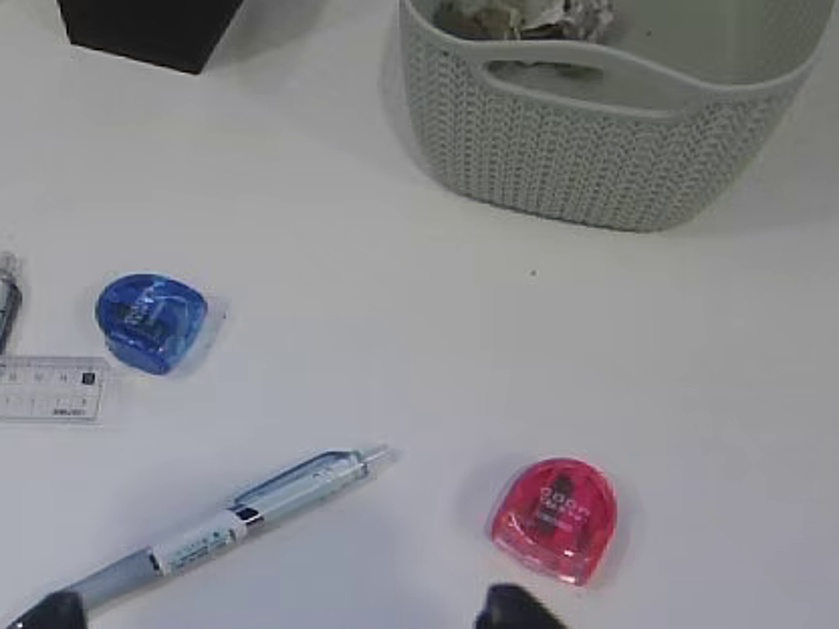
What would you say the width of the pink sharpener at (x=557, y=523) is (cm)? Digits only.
3.7
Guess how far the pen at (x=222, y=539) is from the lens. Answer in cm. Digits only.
34.9
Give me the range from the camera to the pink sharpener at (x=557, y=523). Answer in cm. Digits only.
33.7
